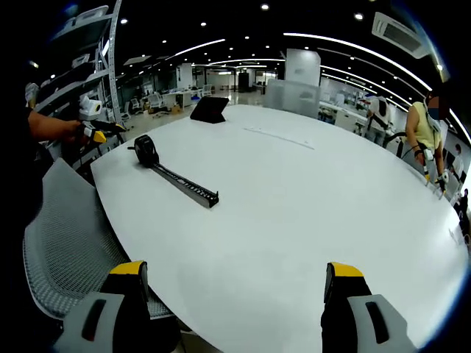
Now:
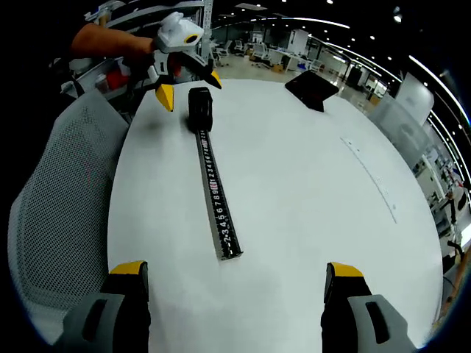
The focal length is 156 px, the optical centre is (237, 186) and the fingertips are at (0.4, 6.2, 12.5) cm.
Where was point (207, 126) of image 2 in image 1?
[156, 160]
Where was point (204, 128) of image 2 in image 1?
[154, 162]
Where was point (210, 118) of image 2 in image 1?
[156, 154]
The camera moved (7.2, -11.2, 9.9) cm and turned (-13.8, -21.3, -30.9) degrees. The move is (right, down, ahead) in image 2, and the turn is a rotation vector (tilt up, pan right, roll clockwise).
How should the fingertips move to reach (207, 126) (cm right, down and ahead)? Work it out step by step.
Match in image 1: (156, 160)
Lens distortion: too large to triangulate
Depth: about 29.2 cm
Right of the camera: about -5.9 cm
Down from the camera: about -12.2 cm
Offset = (right, down, depth) - fingertips = (-5.9, -12.2, 29.2) - (0.4, 6.2, 12.5) = (-6.3, -18.4, 16.7) cm
If I closed now, would that point be between the fingertips? no
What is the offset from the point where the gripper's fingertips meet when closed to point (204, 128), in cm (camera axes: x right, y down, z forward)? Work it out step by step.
Match in image 1: (154, 162)
Lens distortion: too large to triangulate
Depth: about 29.3 cm
Right of the camera: about -6.7 cm
Down from the camera: about -11.8 cm
Offset = (right, down, depth) - fingertips = (-6.7, -11.8, 29.3) - (0.4, 6.2, 12.5) = (-7.1, -18.0, 16.8) cm
If I closed now, would that point be between the fingertips? no
